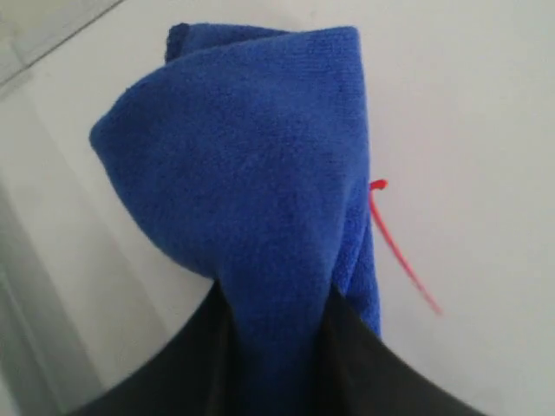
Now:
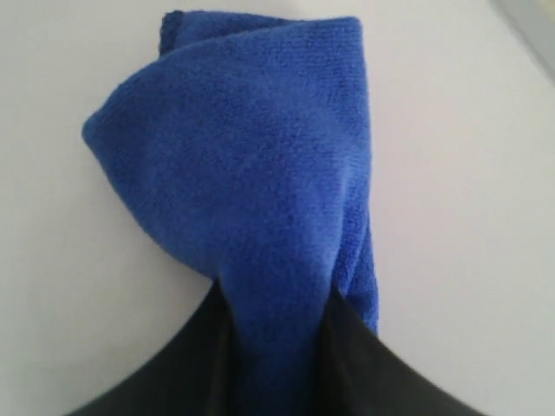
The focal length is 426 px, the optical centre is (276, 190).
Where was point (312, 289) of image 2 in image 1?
moved
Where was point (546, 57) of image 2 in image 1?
out of view
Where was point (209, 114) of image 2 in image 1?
moved
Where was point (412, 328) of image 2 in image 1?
out of view
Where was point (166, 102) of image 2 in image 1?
moved
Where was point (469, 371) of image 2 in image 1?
out of view
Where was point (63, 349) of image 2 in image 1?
hidden
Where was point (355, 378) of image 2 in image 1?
on the gripper
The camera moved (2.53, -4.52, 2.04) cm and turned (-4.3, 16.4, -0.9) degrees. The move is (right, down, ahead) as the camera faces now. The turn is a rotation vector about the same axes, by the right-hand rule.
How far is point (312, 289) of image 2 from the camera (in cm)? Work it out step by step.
Same point in image 1: it moved, so can't triangulate
Estimated depth ≈ 8.7 cm
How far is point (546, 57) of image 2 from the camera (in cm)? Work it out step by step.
Same point in image 1: out of view, so can't triangulate
Estimated depth ≈ 16.1 cm
